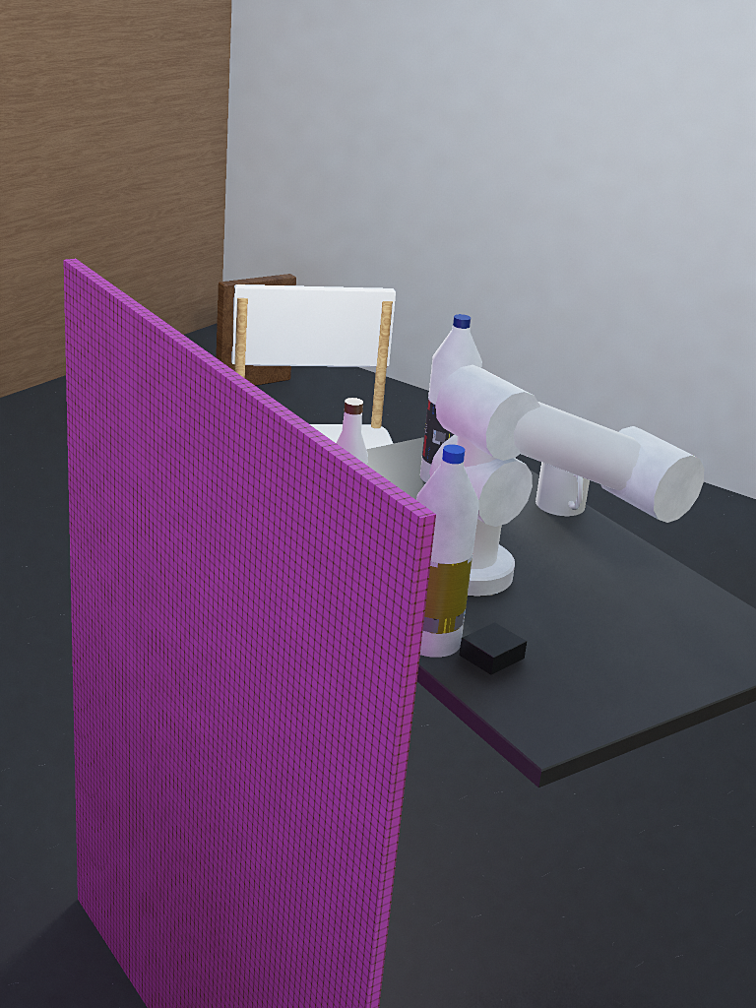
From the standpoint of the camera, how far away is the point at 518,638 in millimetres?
1954

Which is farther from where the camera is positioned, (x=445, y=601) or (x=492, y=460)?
(x=492, y=460)

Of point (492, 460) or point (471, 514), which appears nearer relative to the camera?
point (471, 514)

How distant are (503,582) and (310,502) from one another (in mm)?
615

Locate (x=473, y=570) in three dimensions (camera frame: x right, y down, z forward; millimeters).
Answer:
(150, 104, 2114)

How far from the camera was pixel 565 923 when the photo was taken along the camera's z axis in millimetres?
2707

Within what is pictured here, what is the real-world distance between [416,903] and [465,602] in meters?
1.032

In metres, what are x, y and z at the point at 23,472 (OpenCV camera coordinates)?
(-1.130, -0.099, 4.292)

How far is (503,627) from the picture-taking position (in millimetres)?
1977

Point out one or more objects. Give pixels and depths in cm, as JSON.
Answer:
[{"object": "box", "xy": [492, 648], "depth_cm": 192.4}]

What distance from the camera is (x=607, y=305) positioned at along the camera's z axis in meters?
4.653

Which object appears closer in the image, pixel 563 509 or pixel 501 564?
pixel 501 564

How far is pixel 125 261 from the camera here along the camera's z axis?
5.112 m

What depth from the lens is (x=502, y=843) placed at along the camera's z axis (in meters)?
2.908

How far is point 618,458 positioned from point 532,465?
2669 millimetres

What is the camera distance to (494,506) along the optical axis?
204.8 cm

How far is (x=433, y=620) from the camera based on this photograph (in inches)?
75.58

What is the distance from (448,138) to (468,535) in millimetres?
3220
